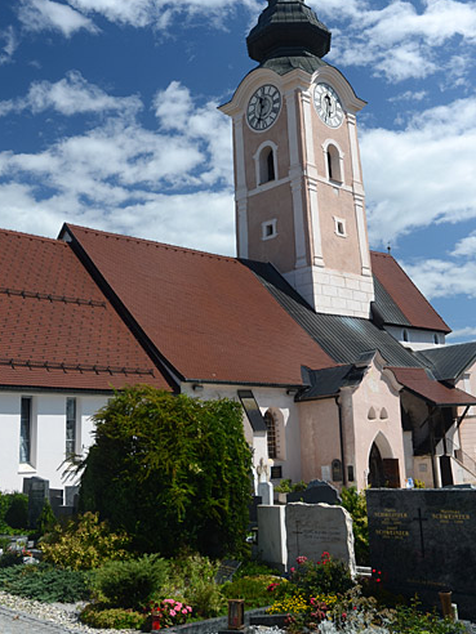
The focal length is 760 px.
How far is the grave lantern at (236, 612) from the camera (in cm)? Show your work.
Opposite edges: (236, 599), (236, 630)
Real size: about 33.6 cm
Size in the image = 630 - 599 = 31 px
Depth = focal length * real size / size in the image = 760 * 33.6 / 31 = 823.7 cm
